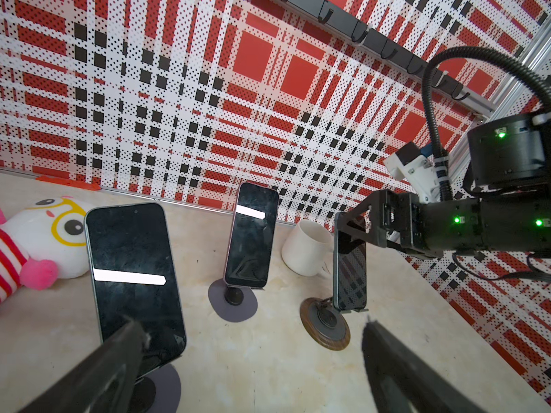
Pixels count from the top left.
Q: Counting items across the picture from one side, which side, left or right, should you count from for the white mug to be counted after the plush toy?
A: left
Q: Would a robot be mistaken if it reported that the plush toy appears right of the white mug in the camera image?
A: yes
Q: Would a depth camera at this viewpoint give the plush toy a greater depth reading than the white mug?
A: no
